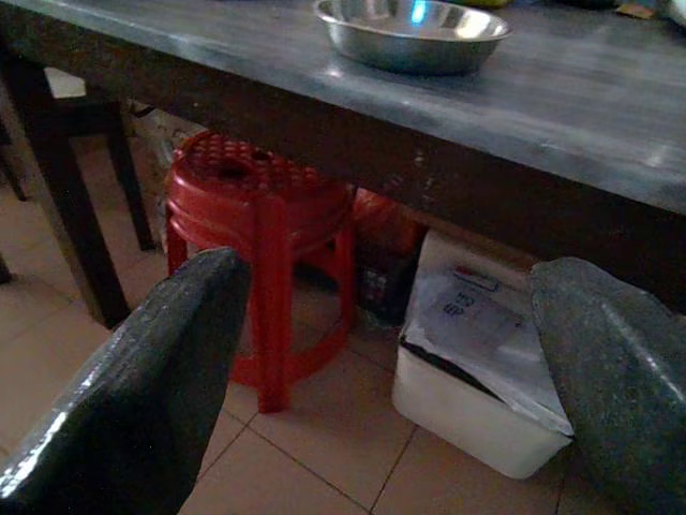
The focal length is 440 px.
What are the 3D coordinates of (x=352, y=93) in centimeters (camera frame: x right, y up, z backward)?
(0.6, 10.6, -29.3)

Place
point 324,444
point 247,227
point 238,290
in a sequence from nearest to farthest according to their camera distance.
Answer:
point 238,290 → point 247,227 → point 324,444

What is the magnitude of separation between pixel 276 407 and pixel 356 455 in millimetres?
183

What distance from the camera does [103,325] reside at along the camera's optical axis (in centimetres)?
99.5

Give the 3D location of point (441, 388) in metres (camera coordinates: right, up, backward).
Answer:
(0.173, -0.246, -0.751)

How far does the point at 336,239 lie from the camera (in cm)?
83.7

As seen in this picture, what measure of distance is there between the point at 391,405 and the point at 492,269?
1.153 feet

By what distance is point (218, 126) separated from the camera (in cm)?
42.4

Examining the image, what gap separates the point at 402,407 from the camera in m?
0.864

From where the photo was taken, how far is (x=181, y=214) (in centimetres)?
67.8

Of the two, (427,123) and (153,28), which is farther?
(153,28)

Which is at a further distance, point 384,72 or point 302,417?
point 302,417

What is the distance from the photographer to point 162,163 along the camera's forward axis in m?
0.966

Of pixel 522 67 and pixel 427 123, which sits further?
pixel 522 67

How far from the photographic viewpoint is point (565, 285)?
0.282 feet

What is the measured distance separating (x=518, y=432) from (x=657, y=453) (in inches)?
28.95

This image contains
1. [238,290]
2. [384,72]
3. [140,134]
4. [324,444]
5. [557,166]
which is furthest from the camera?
[140,134]

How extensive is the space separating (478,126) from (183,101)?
0.308 metres

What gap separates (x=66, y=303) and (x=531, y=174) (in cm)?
114.0

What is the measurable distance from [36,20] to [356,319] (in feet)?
2.715

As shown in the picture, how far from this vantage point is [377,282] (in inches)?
40.57

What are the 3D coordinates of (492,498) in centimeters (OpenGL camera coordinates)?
(27.3, -45.5, -77.2)

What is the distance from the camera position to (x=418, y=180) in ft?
1.071
